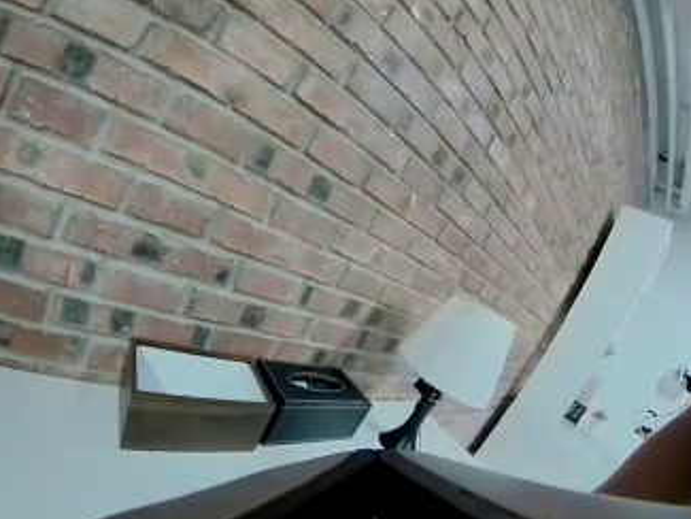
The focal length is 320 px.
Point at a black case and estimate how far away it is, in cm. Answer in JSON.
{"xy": [307, 413], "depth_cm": 50.6}
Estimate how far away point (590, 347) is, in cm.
134.3
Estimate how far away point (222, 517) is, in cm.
6.3
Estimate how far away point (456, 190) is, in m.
0.686
